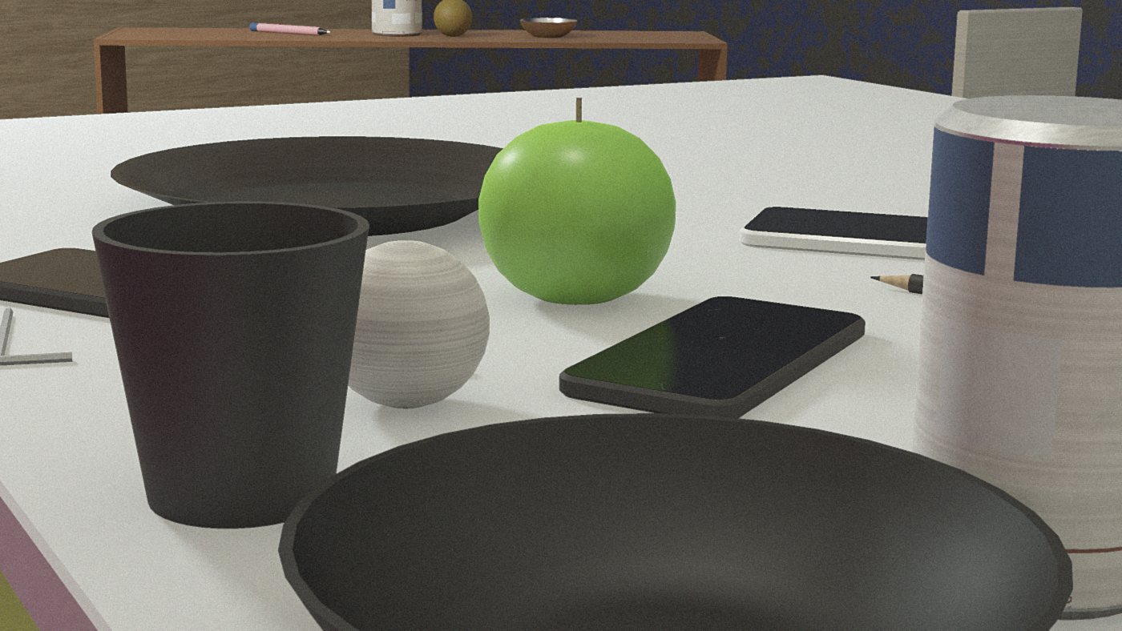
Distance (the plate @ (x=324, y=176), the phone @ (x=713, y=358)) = 433 millimeters.
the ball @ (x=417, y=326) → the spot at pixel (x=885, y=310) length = 254 millimeters.
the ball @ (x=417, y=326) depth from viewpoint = 548 millimeters.
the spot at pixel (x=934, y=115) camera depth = 1344 millimeters.
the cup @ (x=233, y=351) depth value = 450 millimeters.
